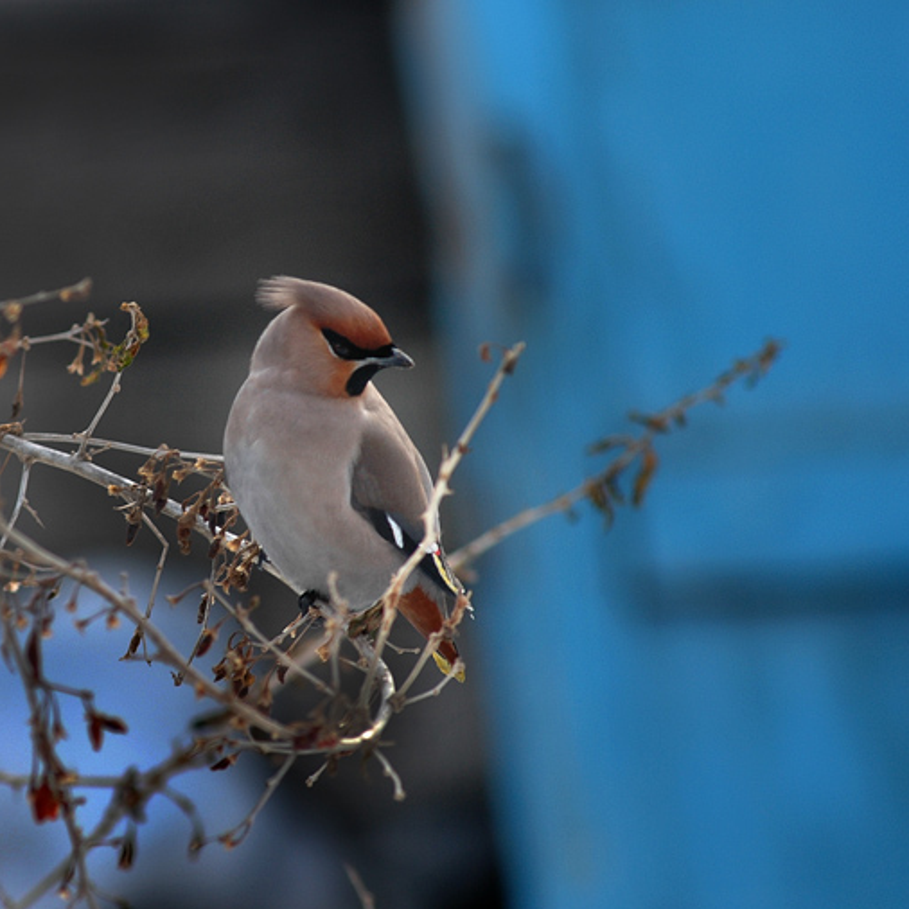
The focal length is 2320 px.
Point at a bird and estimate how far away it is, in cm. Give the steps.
Position in the image: (335, 460)
Opposite edges: (273, 277), (446, 672)
Apparent size = √((446 − 273)² + (672 − 277)²) = 431 px
Actual size ≈ 17.0 cm
Distance = focal length × actual size / apparent size = 2320 × 17.0 / 431 = 91.5 cm
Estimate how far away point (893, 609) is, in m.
1.12
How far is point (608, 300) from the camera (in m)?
1.12
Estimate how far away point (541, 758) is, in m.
1.14
